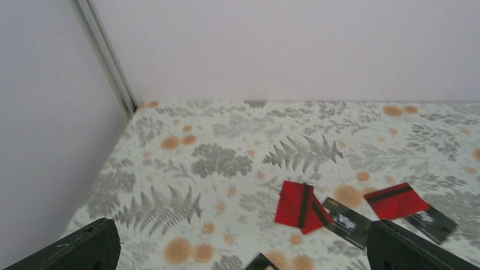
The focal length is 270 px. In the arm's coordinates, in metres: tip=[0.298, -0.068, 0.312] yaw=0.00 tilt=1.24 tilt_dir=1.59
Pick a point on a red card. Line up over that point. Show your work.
Red card: at (394, 201)
Where the gripper would land: below the picture
Error right in the picture ≈ 0.229 m
Error up in the picture ≈ 0.196 m
Picture right, in the arm's axes = (cos(yaw), sin(yaw)) = (cos(0.00), sin(0.00)) = (1.000, 0.000)
Picture up, in the arm's axes = (-sin(yaw), cos(yaw)) = (0.000, 1.000)
Move = error right · picture right + error up · picture up = 0.229 · (1.000, 0.000) + 0.196 · (0.000, 1.000) = (0.229, 0.196) m
Goal = tip + move = (0.298, -0.068) + (0.229, 0.196) = (0.527, 0.128) m
Distance to move = √(0.229² + 0.196²) = 0.301 m
Lined up to begin with (within 0.02 m)? 0.301 ≥ 0.02, so no
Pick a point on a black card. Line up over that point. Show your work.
Black card: at (349, 226)
Where the gripper would land: below the picture
Error right in the picture ≈ 0.146 m
Error up in the picture ≈ 0.157 m
Picture right, in the arm's axes = (cos(yaw), sin(yaw)) = (cos(0.00), sin(0.00)) = (1.000, 0.000)
Picture up, in the arm's axes = (-sin(yaw), cos(yaw)) = (0.000, 1.000)
Move = error right · picture right + error up · picture up = 0.146 · (1.000, 0.000) + 0.157 · (0.000, 1.000) = (0.146, 0.157) m
Goal = tip + move = (0.298, -0.068) + (0.146, 0.157) = (0.444, 0.089) m
Distance to move = √(0.146² + 0.157²) = 0.214 m
Lined up to begin with (within 0.02 m)? 0.214 ≥ 0.02, so no
